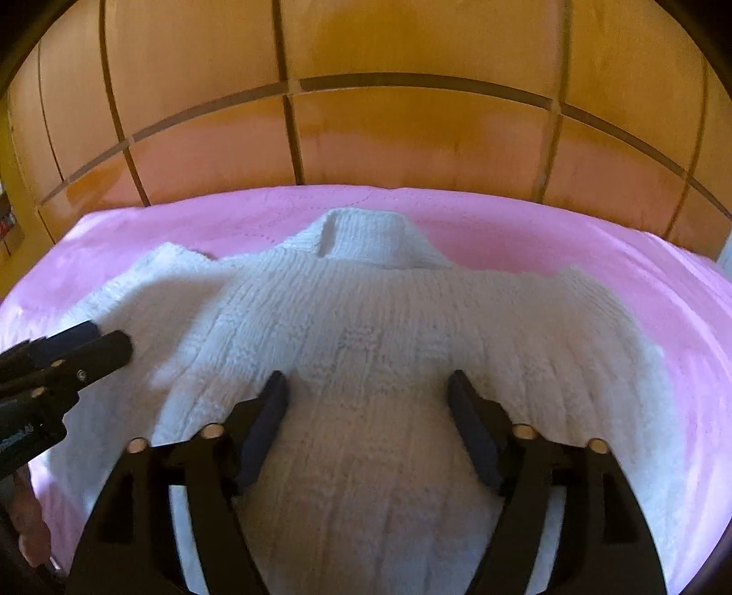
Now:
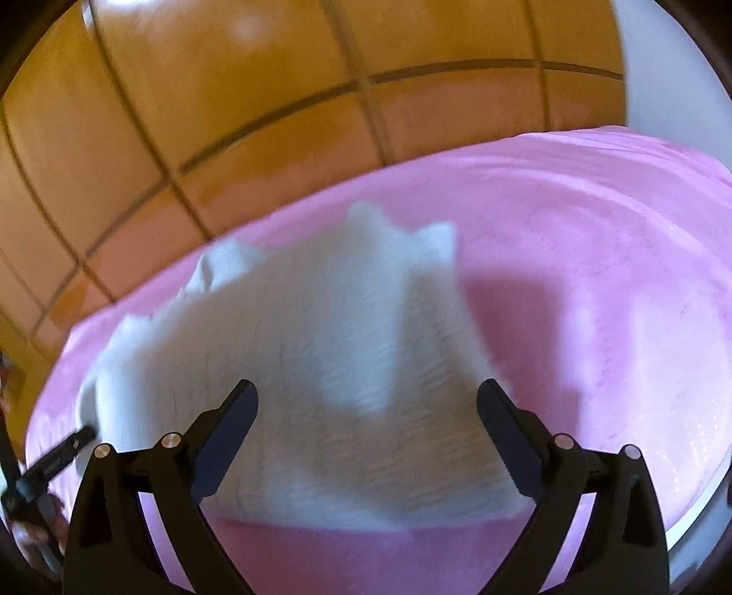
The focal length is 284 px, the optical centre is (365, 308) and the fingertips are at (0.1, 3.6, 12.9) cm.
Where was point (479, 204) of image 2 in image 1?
[643, 313]
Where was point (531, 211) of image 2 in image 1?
[681, 347]
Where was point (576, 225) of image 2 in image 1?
[701, 377]
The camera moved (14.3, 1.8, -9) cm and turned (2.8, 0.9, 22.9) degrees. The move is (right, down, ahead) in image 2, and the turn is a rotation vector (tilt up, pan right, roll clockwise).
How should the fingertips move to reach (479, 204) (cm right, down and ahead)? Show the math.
Same point in image 1: (643, 313)
Lens distortion: too large to triangulate
Depth ≈ 29.1 cm
Right of the camera ≈ 13.0 cm
Down from the camera ≈ -11.8 cm
From the fingertips = (right, down, depth) - fingertips = (13.0, -11.8, 29.1) - (0.1, 3.6, 12.9) = (12.9, -15.4, 16.2) cm
If I closed now, would that point be between the fingertips? no
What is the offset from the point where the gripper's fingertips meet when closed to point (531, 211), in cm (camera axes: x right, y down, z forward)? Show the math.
Same point in image 1: (681, 347)
Lens distortion: too large to triangulate
Depth ≈ 24.8 cm
Right of the camera ≈ 17.4 cm
Down from the camera ≈ -10.1 cm
From the fingertips = (right, down, depth) - fingertips = (17.4, -10.1, 24.8) - (0.1, 3.6, 12.9) = (17.3, -13.7, 11.9) cm
If I closed now, would that point be between the fingertips? no
